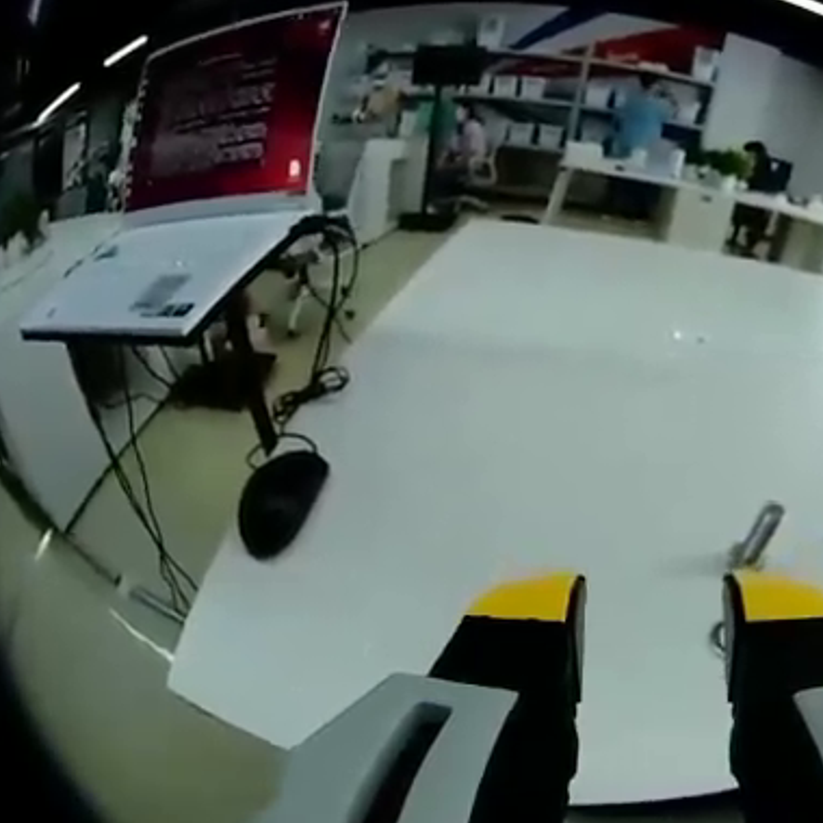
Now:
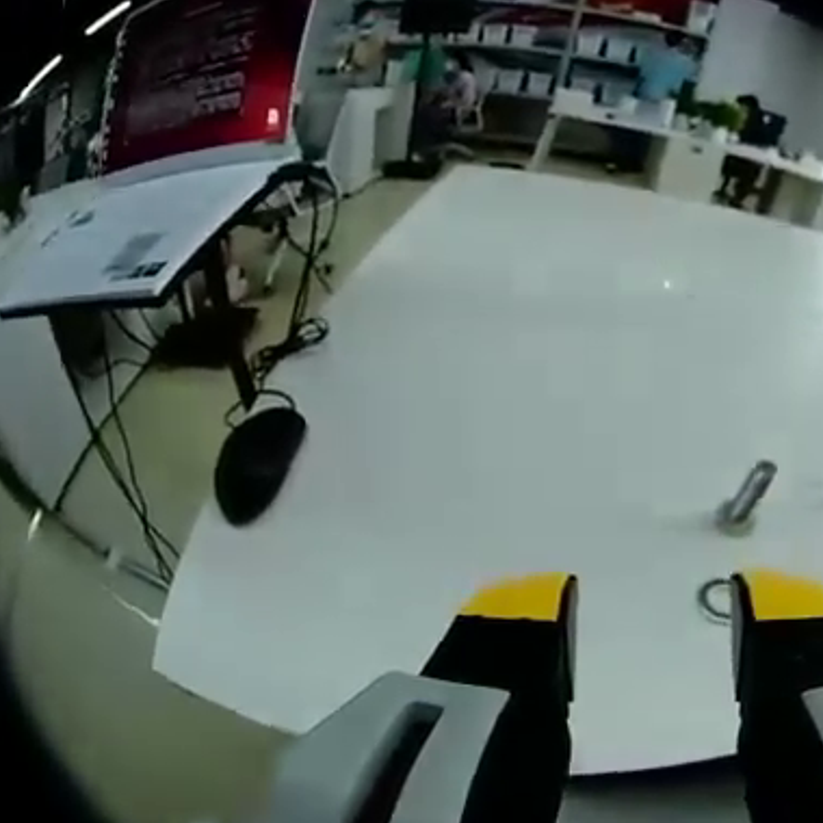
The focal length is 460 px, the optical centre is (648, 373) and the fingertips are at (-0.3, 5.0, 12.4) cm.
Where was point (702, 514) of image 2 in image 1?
[713, 555]
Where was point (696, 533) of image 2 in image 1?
[705, 574]
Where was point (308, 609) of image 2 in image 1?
[327, 640]
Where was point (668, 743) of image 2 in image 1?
[672, 774]
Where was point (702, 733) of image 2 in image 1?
[705, 764]
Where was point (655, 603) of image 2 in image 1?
[661, 640]
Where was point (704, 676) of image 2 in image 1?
[708, 709]
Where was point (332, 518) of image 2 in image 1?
[351, 555]
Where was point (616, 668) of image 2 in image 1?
[623, 701]
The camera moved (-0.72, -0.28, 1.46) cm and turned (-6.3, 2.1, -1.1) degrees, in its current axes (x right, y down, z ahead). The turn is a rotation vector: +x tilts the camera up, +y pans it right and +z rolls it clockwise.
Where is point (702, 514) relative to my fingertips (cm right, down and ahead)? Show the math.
In image 1: (713, 555)
Lens distortion: too large to triangulate
Depth ≈ 35.5 cm
Right of the camera ≈ 4.4 cm
Down from the camera ≈ 11.3 cm
Offset = (right, down, depth) - fingertips = (4.4, 11.3, 35.5) - (-0.3, 5.0, 12.4) = (4.7, 6.3, 23.1) cm
Would the fingertips close on that exact spot? no
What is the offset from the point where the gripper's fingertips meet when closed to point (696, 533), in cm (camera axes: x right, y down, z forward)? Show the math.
In image 1: (705, 574)
Lens distortion: too large to triangulate
Depth ≈ 33.8 cm
Right of the camera ≈ 3.7 cm
Down from the camera ≈ 12.4 cm
Offset = (right, down, depth) - fingertips = (3.7, 12.4, 33.8) - (-0.3, 5.0, 12.4) = (4.0, 7.4, 21.4) cm
Would the fingertips close on that exact spot? no
